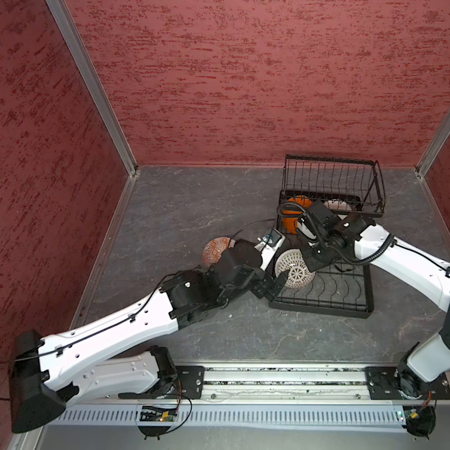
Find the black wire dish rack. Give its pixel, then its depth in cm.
(344, 287), 90.6 cm
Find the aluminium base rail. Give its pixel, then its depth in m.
(225, 383), 0.763 m
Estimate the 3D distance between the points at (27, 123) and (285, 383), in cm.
89.1
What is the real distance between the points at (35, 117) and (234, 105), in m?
0.561
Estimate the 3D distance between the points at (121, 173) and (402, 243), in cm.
107.9
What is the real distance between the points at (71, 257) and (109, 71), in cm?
58.0
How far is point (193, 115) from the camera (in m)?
1.084
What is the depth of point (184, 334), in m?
0.829
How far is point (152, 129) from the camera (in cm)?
114.0
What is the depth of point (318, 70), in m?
0.946
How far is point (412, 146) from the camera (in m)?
1.205
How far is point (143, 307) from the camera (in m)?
0.475
